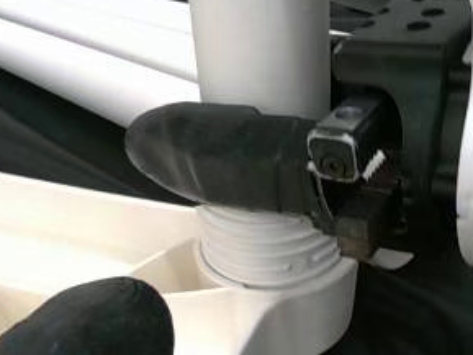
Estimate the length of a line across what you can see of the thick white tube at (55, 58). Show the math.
Real size ≈ 2.5 cm
Edges: (46, 89), (62, 39)
Apparent size = √((62 − 46)² + (89 − 39)²) = 52 px
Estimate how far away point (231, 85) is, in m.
0.167
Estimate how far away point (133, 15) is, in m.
0.321
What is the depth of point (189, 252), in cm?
21.0
